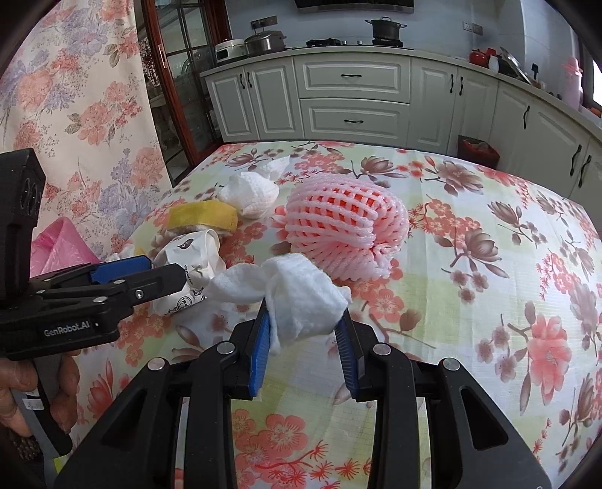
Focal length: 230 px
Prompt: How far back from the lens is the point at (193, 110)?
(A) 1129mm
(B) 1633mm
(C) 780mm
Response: B

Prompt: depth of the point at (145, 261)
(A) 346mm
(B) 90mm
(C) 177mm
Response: C

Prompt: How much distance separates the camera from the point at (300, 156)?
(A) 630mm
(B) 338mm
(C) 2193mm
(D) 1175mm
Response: B

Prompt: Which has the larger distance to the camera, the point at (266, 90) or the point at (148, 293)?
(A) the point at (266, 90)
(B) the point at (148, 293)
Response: A

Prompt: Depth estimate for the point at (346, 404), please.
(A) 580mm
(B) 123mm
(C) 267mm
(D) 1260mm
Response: B

